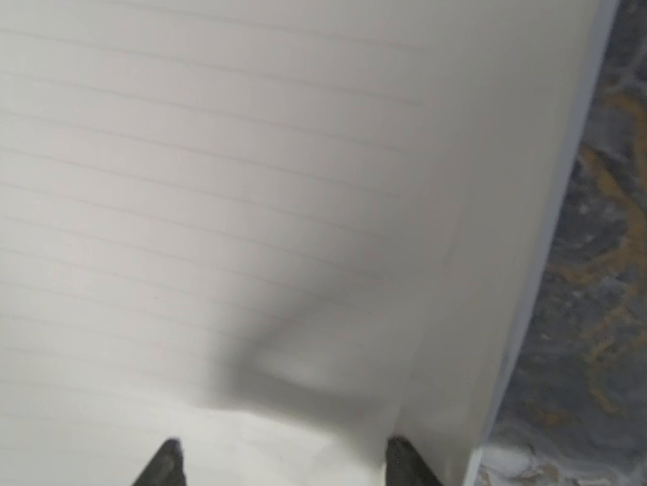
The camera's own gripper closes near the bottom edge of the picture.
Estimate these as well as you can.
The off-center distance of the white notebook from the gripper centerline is 3 cm left.
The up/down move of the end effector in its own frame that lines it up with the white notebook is 7 cm up.
